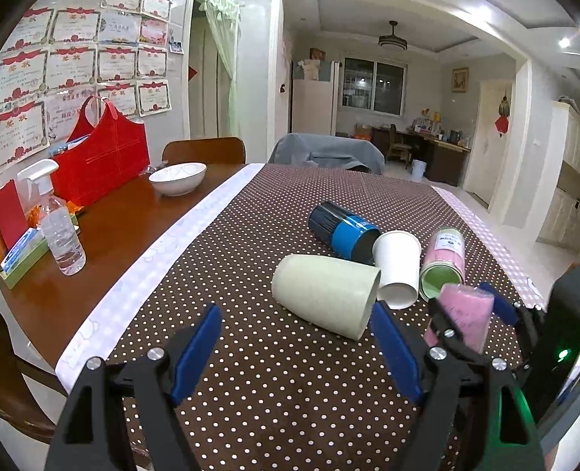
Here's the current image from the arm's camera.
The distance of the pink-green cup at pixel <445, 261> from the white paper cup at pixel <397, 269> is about 71 mm.
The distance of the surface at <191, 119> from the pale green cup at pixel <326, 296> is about 2473 mm.
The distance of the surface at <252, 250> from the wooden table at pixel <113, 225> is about 362 mm.
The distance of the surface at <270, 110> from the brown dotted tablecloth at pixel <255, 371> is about 2426 mm.
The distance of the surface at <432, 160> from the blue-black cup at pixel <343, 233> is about 3988 mm.
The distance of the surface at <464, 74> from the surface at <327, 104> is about 2839 mm.
